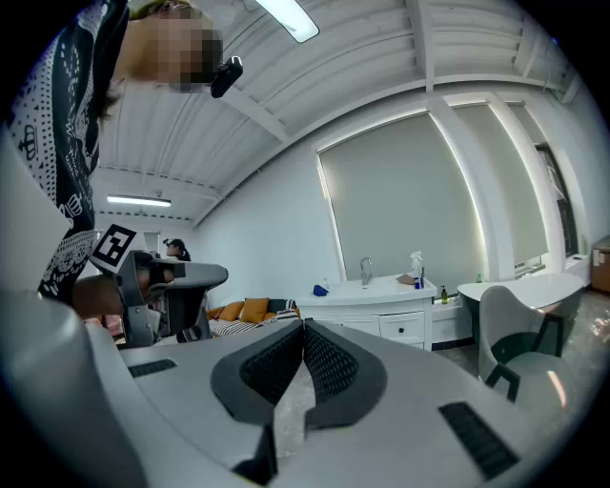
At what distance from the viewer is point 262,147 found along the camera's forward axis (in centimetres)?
188.9

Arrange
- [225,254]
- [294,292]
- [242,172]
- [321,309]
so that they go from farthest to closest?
[225,254] → [242,172] → [294,292] → [321,309]

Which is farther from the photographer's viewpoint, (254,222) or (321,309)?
(254,222)

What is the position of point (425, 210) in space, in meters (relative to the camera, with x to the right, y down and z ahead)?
(1.249, -0.406, 1.191)

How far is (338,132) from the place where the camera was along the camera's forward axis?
4.956ft

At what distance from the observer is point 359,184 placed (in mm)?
1542

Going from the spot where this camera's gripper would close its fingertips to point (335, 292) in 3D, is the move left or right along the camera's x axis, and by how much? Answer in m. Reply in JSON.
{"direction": "right", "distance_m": 0.306}

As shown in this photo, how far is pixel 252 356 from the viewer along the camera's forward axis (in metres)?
0.057

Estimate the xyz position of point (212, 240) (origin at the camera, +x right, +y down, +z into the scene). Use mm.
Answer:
(-2245, -209, 3089)

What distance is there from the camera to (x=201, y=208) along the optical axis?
316.6 cm

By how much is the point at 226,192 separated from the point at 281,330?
314.6 centimetres

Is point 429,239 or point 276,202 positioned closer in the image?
point 429,239

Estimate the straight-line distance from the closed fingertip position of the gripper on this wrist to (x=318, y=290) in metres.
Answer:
1.257

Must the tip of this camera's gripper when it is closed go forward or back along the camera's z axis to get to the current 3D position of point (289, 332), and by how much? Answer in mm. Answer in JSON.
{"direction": "back", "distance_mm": 18}

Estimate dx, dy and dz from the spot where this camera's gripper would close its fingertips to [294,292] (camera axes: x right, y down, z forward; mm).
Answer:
(-123, 508, 1706)

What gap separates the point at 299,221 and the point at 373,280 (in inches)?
43.24

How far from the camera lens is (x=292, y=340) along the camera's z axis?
89 millimetres

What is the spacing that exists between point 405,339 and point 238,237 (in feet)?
8.850

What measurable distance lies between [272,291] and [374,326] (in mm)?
1514

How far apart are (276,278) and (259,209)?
1.136 meters

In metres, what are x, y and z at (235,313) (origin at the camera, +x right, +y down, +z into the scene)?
(-1.103, 1.021, 2.038)

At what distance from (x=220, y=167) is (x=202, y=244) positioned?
2307 millimetres

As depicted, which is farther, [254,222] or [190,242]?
[190,242]

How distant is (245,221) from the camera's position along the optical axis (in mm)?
2380

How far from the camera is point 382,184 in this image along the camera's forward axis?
140.7 centimetres

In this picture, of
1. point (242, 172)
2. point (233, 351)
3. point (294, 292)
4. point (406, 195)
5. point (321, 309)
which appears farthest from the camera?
point (242, 172)

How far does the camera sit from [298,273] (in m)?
1.786
